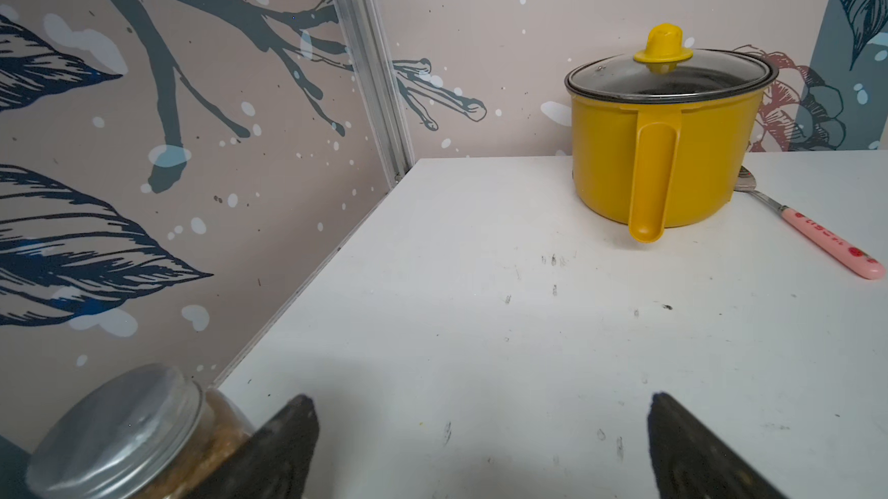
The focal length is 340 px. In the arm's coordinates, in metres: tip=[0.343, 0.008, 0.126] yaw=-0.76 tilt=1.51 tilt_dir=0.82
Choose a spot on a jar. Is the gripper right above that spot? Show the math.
Jar: at (123, 444)
Where the gripper would land: below the picture
Error right in the picture ~ -0.117 m
Error up in the picture ~ 0.004 m
Picture right, in the arm's axes = (cos(yaw), sin(yaw)) = (cos(-0.76), sin(-0.76)) = (0.725, -0.689)
Picture up, in the arm's axes = (-sin(yaw), cos(yaw)) = (0.689, 0.725)
Move = error right * picture right + error up * picture up = -0.117 * (0.725, -0.689) + 0.004 * (0.689, 0.725) = (-0.082, 0.084) m
Goal = tip + move = (0.343, 0.008) + (-0.082, 0.084) = (0.261, 0.092) m
Length of the move = sqrt((-0.082)**2 + 0.084**2) = 0.117 m
Lined up (within 0.02 m)? 0.117 >= 0.02, so no
